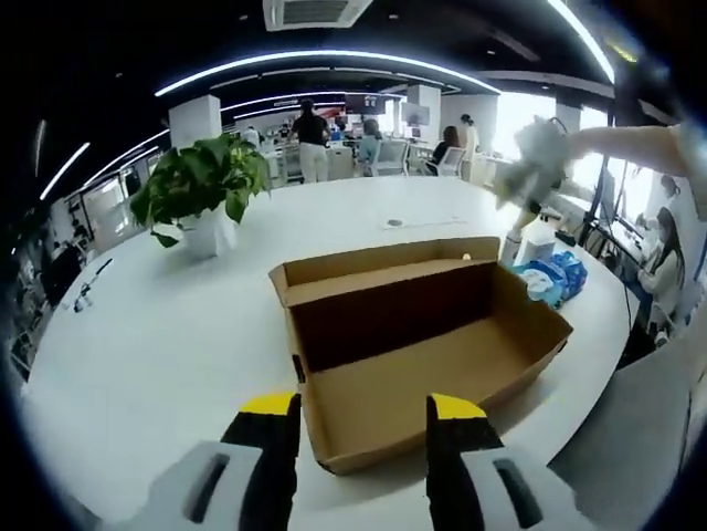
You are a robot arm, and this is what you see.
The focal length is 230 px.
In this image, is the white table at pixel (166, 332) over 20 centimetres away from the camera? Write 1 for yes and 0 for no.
1

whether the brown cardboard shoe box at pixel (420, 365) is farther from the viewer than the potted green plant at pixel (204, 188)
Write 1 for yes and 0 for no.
0

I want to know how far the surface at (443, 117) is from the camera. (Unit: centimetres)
449.3 centimetres from the camera.

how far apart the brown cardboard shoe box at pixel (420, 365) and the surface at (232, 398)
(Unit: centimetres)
About 23.6 centimetres.

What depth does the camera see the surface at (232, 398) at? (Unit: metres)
Around 0.226 metres.

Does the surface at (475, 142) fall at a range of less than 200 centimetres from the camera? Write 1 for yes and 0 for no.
0

